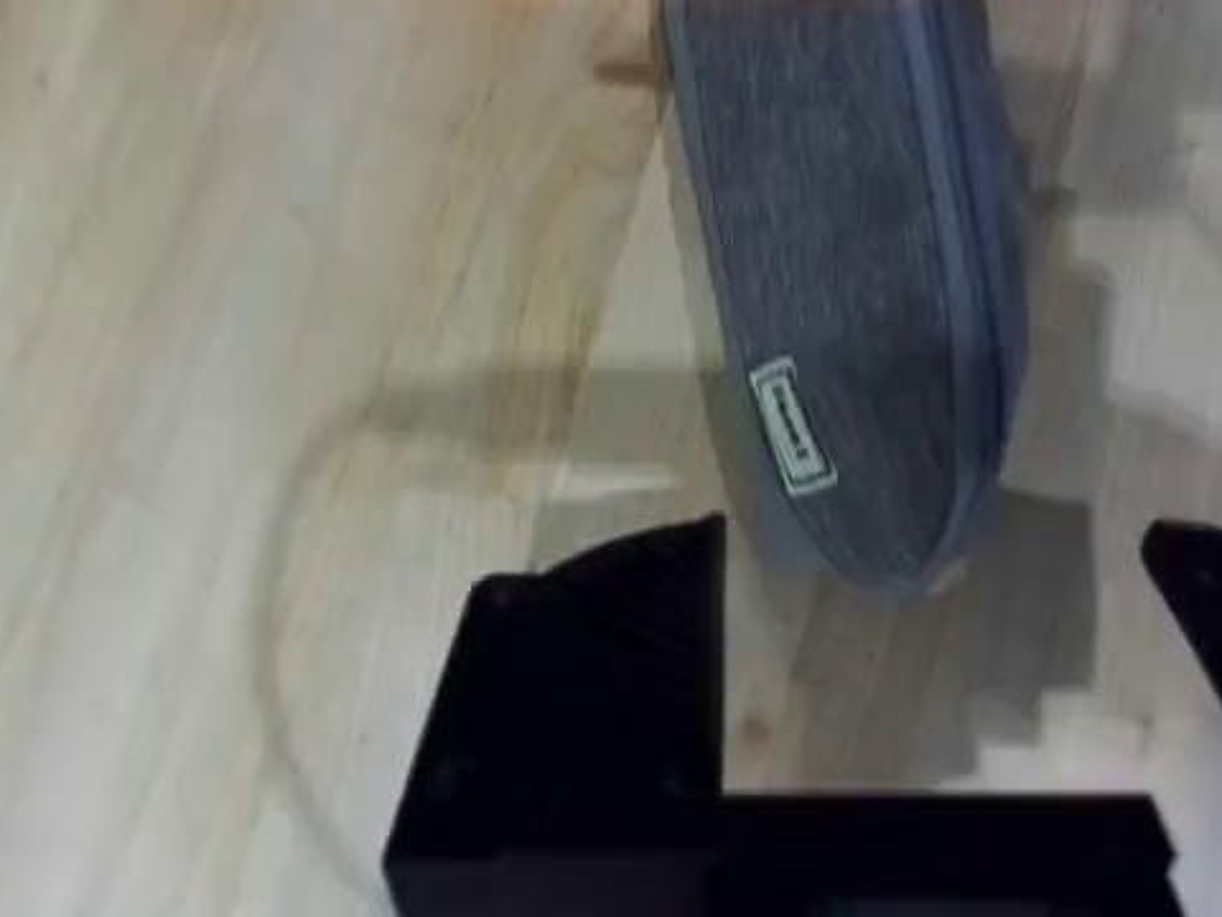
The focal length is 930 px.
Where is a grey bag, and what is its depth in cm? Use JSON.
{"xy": [851, 156], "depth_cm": 24.2}
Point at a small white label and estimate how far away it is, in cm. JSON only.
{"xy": [800, 457], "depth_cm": 26.4}
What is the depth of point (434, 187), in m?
0.307
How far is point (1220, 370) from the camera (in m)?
0.323
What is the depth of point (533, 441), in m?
0.302
